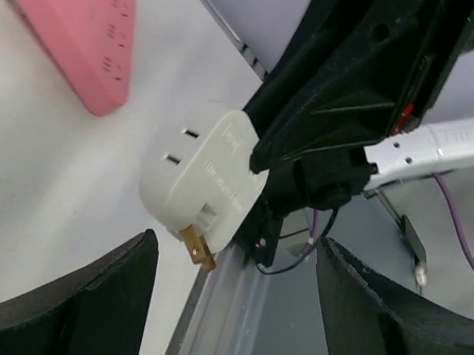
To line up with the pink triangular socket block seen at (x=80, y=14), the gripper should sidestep left.
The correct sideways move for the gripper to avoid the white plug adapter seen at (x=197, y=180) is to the right.
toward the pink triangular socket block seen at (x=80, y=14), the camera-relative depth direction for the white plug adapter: farther
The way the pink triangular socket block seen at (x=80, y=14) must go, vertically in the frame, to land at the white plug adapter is down.
